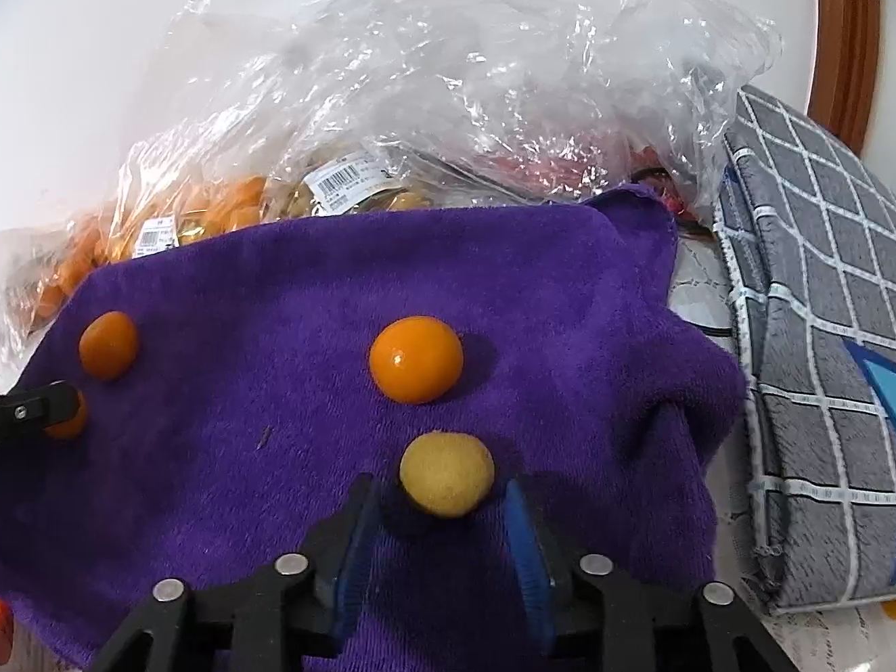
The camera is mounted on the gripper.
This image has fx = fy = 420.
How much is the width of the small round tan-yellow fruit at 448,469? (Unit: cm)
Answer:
That'd be about 2.6 cm.
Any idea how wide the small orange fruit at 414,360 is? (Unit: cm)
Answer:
About 3.3 cm.
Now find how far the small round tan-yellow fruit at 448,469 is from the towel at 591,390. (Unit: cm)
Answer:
Estimated: 5.6 cm.
